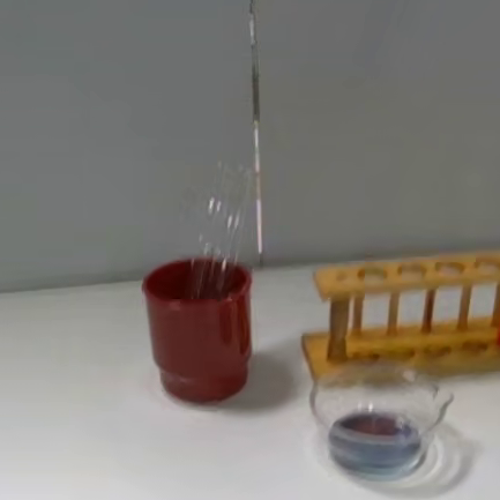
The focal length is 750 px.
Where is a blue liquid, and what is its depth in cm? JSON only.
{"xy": [373, 435], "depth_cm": 51.4}
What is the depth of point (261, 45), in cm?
65.8
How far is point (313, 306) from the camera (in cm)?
67.1
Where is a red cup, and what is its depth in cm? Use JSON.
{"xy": [199, 326], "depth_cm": 53.0}
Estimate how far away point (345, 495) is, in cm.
46.7
